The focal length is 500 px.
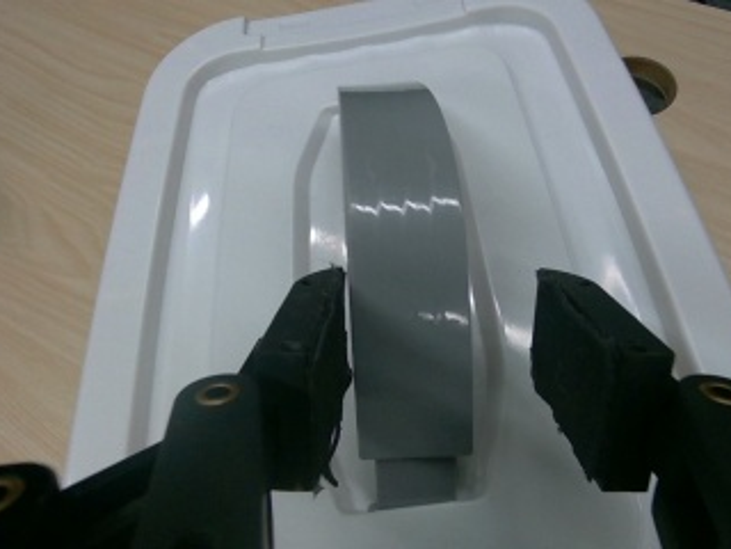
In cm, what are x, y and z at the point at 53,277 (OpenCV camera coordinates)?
(-20.3, 0.2, 33.7)

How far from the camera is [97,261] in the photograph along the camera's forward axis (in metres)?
0.335

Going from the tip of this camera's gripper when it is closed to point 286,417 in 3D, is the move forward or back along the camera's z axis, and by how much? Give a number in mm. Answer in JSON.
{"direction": "back", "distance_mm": 37}

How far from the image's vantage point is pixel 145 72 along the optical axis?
39.1 cm

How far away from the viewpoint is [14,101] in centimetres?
40.6

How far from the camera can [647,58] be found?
0.314 m

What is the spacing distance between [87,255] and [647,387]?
1.151 feet

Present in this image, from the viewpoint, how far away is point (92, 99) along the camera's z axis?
392 millimetres

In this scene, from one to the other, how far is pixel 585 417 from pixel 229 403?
56 mm

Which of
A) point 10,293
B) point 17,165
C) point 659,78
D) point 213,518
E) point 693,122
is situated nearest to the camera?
point 213,518

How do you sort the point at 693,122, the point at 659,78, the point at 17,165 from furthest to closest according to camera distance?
the point at 17,165, the point at 659,78, the point at 693,122

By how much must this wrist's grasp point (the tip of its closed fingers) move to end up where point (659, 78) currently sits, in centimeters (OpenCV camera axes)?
(17.8, -13.6, 20.3)

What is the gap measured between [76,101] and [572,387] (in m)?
0.430

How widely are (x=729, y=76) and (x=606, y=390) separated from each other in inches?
13.03

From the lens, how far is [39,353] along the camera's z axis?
1.043 feet

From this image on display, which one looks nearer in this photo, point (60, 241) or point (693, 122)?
point (693, 122)

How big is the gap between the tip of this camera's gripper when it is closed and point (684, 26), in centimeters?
33.5

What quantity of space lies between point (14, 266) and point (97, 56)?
18.1cm

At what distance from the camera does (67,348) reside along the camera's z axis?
31.5 cm

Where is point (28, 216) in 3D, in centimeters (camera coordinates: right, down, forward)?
(-23.4, -4.1, 36.1)

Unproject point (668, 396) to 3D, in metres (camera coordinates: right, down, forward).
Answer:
(0.044, 0.018, 0.069)

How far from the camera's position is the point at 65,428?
296mm

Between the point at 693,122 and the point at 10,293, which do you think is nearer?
the point at 693,122

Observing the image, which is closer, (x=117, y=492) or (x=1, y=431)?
(x=117, y=492)

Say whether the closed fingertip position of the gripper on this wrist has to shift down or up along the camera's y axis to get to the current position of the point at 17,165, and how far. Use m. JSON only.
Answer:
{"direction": "up", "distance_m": 0.086}

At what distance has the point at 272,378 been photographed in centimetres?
7.4
